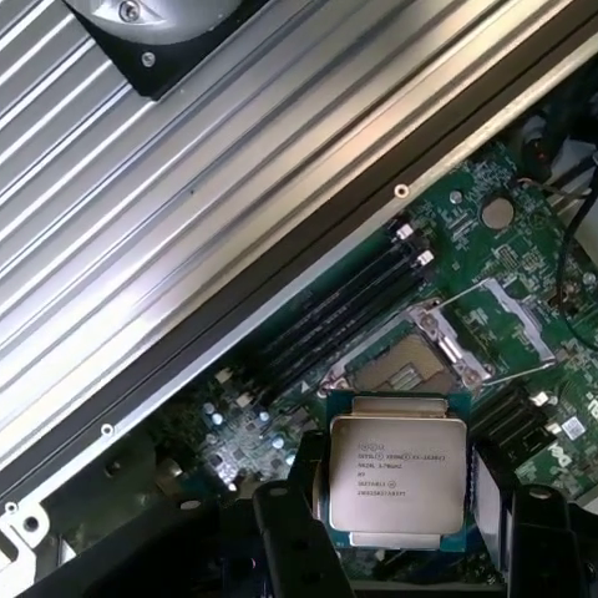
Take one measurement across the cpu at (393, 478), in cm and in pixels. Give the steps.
True span ≈ 4.2 cm
Endpoints: (392, 548), (396, 396)
Span in the image = √((396 - 392)² + (548 - 396)²) = 152 px
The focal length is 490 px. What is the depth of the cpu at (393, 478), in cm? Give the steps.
Distance from the camera = focal length · true span / span in the image = 490 · 4.2 / 152 = 13.5 cm
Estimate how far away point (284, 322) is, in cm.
32.6
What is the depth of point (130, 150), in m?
0.346
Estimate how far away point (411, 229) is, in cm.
30.0
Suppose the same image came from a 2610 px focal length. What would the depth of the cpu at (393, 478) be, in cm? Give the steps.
Distance from the camera = focal length · true span / span in the image = 2610 · 4.2 / 152 = 72.1 cm
